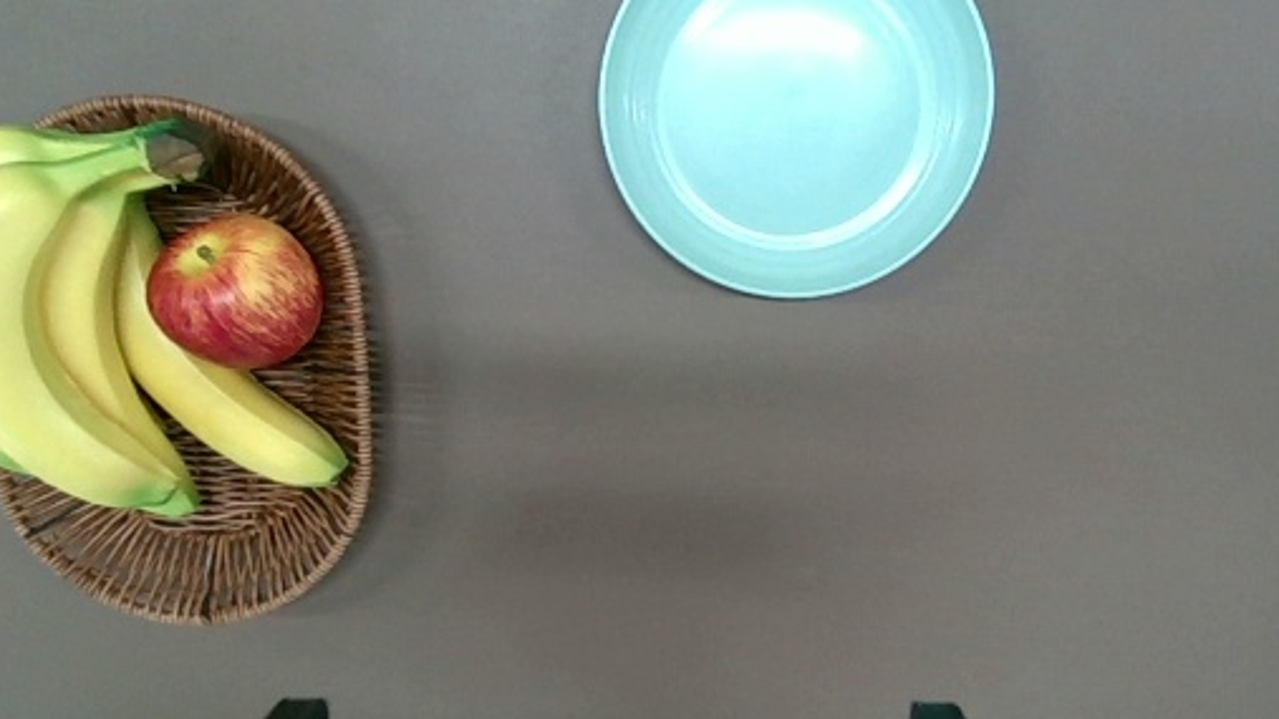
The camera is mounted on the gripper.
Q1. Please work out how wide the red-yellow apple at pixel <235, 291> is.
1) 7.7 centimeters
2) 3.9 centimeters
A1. 1

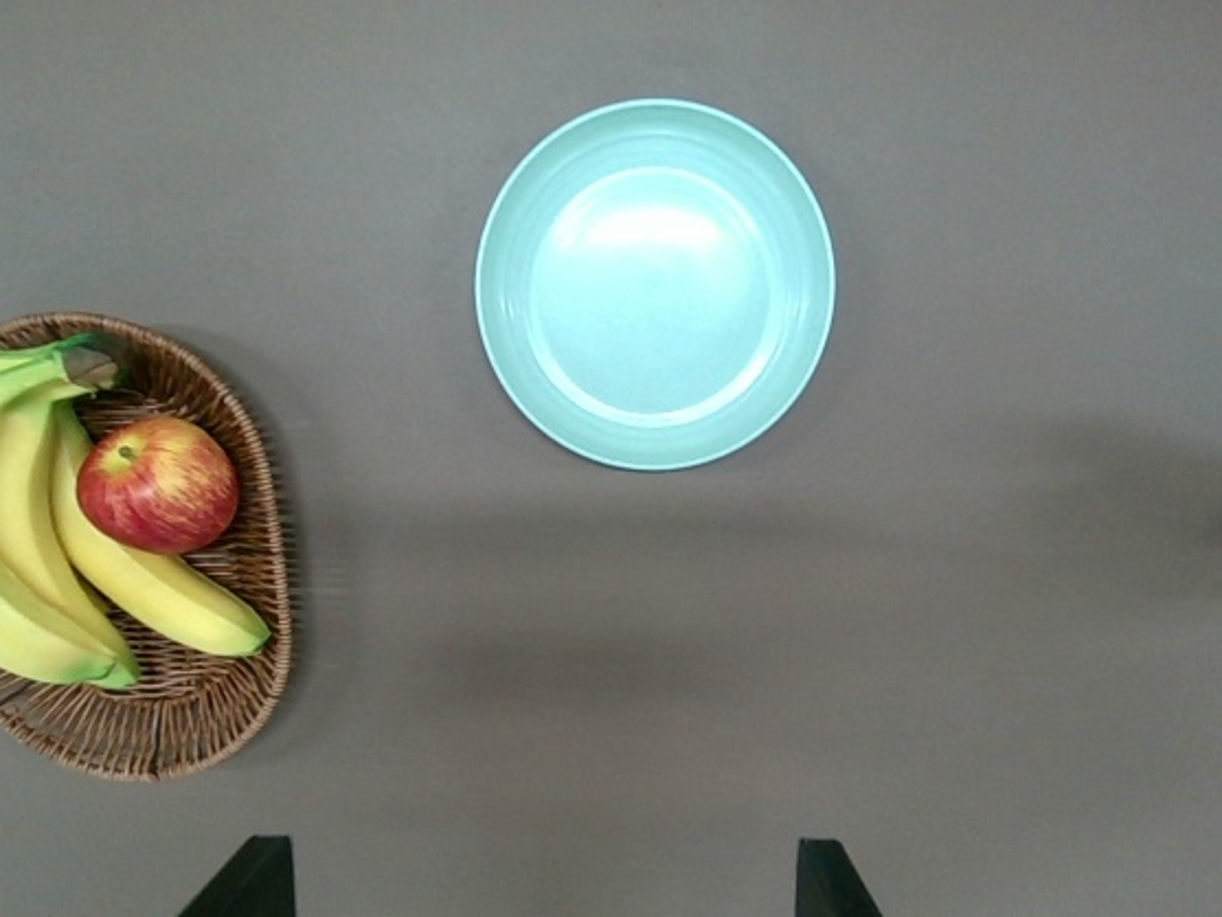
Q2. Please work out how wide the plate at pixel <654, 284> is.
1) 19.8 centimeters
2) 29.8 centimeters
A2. 1

